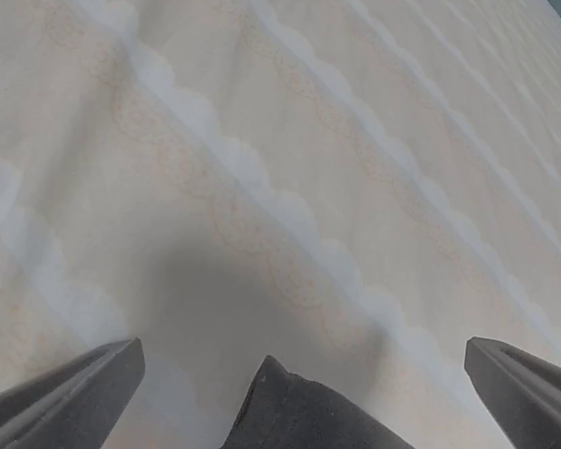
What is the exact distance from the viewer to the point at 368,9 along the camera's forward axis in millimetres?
218

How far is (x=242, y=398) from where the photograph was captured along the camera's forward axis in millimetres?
114

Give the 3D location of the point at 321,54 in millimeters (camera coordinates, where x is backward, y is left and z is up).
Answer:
(-180, -22, 94)

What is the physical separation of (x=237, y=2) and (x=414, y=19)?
0.532 ft

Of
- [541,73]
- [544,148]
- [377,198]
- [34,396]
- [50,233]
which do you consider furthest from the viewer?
[541,73]

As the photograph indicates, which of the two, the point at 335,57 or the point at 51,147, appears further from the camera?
the point at 335,57

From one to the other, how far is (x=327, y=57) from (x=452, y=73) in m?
0.127

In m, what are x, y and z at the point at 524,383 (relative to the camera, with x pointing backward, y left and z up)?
(-0.068, -0.056, -0.039)

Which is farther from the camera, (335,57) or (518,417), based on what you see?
(335,57)

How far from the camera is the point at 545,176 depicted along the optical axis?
26.2cm

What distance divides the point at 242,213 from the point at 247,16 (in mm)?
110

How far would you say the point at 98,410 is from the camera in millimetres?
76

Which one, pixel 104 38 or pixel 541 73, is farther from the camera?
pixel 541 73

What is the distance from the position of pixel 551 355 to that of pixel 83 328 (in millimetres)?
264

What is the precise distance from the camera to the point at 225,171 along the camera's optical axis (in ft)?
0.446

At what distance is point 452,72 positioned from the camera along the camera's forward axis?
24.1cm

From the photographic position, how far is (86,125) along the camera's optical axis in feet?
0.382

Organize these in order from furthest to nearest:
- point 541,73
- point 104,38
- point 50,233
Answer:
point 541,73 → point 104,38 → point 50,233

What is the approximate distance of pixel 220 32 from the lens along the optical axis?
6.08 inches

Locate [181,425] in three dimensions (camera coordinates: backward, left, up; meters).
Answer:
(-0.104, 0.031, -0.064)

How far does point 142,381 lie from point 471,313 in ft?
0.521

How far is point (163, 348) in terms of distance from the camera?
10.9 cm

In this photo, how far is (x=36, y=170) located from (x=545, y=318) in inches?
11.48
